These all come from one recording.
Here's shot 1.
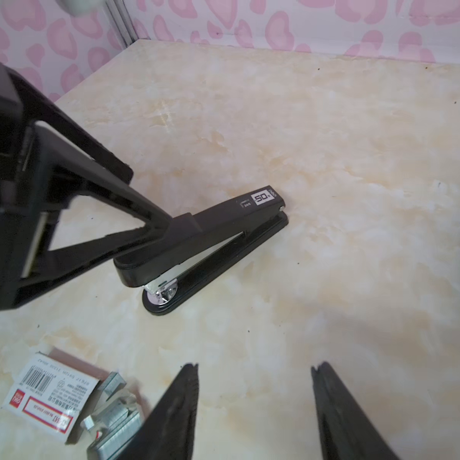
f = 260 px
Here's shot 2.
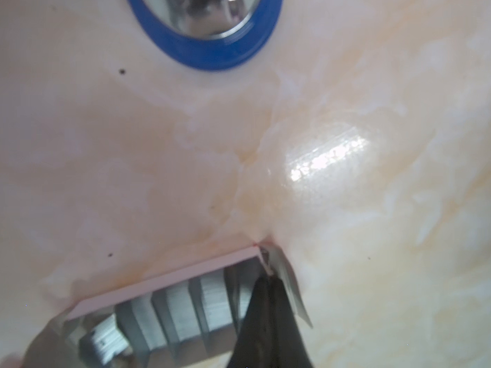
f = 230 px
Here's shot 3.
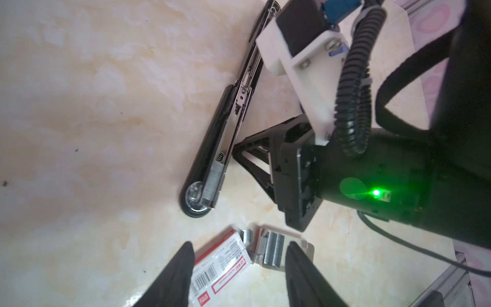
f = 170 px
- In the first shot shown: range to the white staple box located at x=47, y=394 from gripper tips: 7.8 inches.
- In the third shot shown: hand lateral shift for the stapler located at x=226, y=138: Left: 0.5 inches.
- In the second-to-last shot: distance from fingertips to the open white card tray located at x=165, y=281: 1.5 inches.
